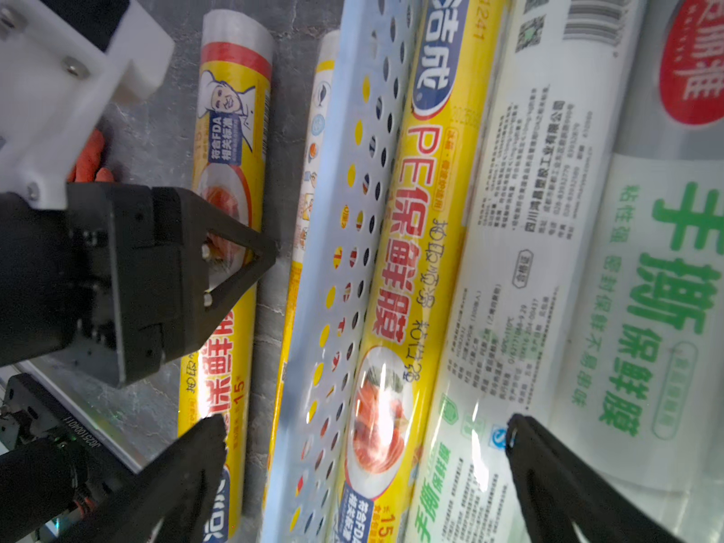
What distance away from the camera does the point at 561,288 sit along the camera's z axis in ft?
0.356

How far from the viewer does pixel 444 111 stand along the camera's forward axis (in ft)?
0.419

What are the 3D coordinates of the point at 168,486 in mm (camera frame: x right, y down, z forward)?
(-45, 47, 72)

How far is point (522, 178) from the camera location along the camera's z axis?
0.114 metres

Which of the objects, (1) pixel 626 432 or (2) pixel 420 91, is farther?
(2) pixel 420 91

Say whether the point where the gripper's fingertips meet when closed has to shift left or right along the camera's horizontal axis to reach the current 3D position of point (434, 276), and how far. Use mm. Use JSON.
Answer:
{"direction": "right", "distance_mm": 27}

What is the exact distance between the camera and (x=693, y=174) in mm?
99

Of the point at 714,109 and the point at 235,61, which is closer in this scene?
the point at 714,109

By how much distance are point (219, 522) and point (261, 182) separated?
0.649 ft

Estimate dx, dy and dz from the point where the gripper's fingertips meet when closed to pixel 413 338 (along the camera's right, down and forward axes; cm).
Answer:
(1.8, -2.2, 4.0)

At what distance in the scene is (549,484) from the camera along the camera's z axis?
77mm

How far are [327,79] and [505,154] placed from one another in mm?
82

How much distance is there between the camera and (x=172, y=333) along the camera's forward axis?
0.120 meters

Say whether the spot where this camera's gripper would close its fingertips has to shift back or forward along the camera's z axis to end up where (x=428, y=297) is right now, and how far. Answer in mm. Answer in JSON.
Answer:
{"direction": "forward", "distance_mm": 39}

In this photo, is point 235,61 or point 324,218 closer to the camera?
point 324,218

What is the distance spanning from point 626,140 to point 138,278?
0.174 m

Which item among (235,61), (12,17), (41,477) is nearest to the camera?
(12,17)

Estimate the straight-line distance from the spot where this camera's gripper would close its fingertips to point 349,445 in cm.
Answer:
6.4

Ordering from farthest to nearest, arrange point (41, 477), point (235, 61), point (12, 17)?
point (41, 477) > point (235, 61) > point (12, 17)

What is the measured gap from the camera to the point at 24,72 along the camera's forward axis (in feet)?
0.327

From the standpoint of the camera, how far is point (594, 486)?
6.7 cm

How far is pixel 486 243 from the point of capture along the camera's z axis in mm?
122

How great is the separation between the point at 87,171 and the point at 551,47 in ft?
1.023

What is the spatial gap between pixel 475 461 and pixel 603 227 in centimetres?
9.4

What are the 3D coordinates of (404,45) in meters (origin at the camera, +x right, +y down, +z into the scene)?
(0.018, -0.091, 0.130)

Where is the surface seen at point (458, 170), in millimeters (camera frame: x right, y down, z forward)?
(41, -40, 128)

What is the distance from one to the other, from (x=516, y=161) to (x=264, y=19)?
0.184 m
